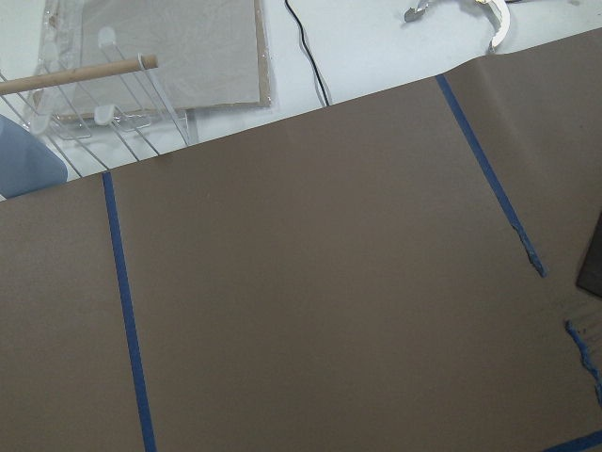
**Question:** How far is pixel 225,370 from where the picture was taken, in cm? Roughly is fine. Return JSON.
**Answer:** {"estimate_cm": 42}

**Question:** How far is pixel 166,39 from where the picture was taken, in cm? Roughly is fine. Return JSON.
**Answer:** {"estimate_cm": 67}

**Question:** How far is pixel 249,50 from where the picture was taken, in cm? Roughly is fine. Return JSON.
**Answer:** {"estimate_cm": 66}

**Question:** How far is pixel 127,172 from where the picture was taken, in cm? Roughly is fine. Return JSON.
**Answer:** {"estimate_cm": 49}

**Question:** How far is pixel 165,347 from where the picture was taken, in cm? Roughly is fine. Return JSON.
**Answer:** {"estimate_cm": 43}

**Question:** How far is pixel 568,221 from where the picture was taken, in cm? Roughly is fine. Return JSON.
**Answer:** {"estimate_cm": 45}

